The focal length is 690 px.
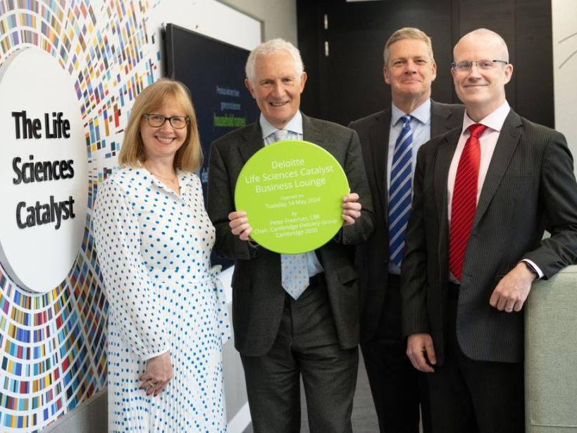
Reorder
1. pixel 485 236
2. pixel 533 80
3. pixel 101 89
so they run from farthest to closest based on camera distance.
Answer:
pixel 533 80
pixel 101 89
pixel 485 236

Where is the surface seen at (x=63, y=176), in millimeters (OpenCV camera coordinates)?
(-715, -127, 2192)

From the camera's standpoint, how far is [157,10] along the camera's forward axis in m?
3.10

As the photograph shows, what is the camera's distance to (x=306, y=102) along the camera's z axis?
609cm

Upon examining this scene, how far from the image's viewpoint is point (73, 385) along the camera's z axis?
7.51 feet

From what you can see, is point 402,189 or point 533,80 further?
point 533,80

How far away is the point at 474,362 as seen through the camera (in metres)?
2.13

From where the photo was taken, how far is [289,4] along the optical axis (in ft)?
18.8

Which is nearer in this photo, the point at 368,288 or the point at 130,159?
the point at 130,159

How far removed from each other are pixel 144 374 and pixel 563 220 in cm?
133

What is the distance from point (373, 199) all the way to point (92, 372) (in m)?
1.21

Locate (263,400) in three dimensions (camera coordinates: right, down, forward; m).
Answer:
(-0.09, 0.64, 2.42)

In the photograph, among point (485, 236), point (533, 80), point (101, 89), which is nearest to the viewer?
point (485, 236)

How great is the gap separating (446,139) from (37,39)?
1334 millimetres

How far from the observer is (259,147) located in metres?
2.38

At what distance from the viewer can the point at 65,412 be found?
2229 millimetres

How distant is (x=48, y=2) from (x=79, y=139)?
443 millimetres

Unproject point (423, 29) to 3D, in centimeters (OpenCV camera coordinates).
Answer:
(115, -159, 588)

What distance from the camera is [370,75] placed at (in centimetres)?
598

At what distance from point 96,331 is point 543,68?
15.1 ft

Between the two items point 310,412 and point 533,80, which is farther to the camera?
point 533,80

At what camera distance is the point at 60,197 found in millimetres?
2184

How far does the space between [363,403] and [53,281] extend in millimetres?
2647
